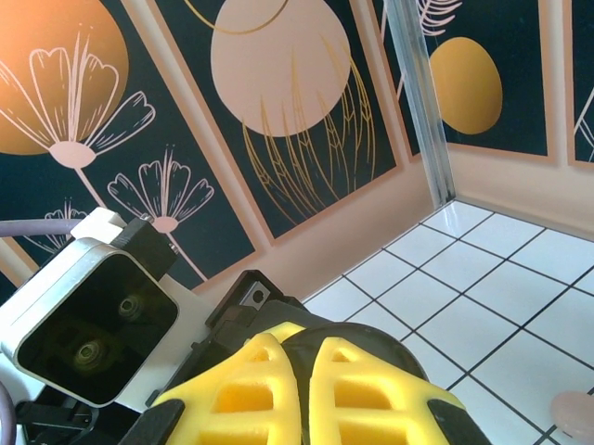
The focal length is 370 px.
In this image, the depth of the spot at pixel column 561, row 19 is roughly 0.472 meters.
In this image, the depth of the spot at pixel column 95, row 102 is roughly 0.529 meters.
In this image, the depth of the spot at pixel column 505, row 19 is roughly 0.533 meters.
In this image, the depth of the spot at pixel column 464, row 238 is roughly 0.674 meters.
